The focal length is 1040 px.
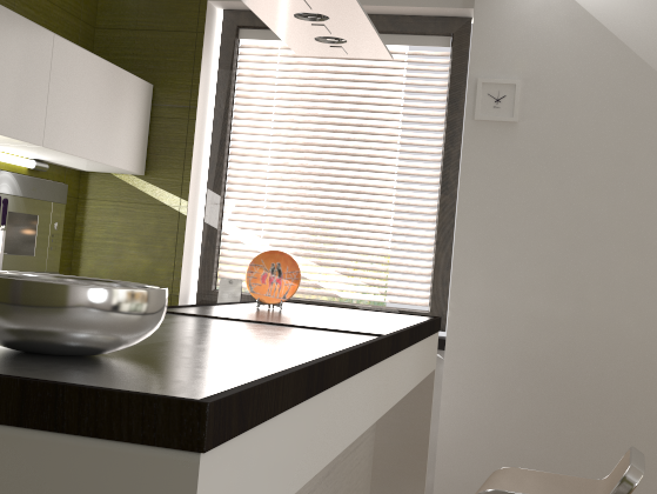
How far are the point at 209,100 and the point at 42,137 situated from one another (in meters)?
1.33

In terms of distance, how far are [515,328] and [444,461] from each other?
637mm

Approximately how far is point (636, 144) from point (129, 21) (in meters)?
2.39

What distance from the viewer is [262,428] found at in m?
1.36

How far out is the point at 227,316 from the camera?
273cm

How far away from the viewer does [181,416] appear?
1102mm

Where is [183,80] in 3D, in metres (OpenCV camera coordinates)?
(-0.68, -0.78, 4.87)

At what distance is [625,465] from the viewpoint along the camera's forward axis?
2.84 meters

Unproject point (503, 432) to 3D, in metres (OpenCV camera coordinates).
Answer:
(0.73, 0.77, 4.44)

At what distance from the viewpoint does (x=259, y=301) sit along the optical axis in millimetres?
3394

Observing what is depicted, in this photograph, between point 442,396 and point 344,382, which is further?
point 442,396

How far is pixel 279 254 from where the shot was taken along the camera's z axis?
11.3 ft

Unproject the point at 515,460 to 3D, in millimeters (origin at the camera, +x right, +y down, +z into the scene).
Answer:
(776, 888, 4424)

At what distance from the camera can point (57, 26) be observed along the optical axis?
180 inches

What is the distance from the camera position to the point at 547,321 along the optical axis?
4.42m

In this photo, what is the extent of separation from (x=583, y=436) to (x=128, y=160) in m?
2.29

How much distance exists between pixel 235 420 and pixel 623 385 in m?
3.43

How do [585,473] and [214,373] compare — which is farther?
[585,473]

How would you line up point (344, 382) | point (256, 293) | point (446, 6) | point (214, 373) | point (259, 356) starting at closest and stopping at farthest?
point (214, 373), point (259, 356), point (344, 382), point (256, 293), point (446, 6)

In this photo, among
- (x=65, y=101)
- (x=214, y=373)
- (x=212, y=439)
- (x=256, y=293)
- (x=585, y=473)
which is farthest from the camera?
(x=585, y=473)

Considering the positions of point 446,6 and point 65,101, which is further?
point 446,6

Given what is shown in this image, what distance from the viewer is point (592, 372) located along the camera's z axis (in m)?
4.38

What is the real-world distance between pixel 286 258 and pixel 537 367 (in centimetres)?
148
